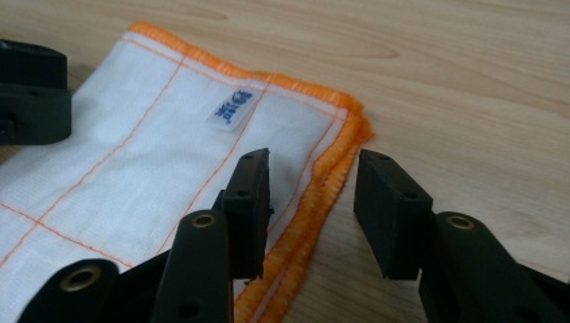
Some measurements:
In camera coordinates, the small blue-printed label @ <233, 109> has a depth of 12.7 centimetres.
Looking through the camera, the spot at <139, 211> is about 11.0 centimetres away.
Looking through the camera, the cloth @ <168, 148> is about 12.2 centimetres away.
The spot at <246, 178> appears at a camera distance of 7.8 centimetres.
As the crow flies, the spot at <139, 211> to the small blue-printed label @ <233, 109> is 5.6 centimetres.
When the spot at <84, 105> and the spot at <324, 259> are compared by camera distance, the farther is the spot at <84, 105>.
As far as I can tell, the spot at <22, 214> is 11.5 centimetres from the camera.
The distance from the camera to the spot at <320, 31> is 15.4 centimetres.
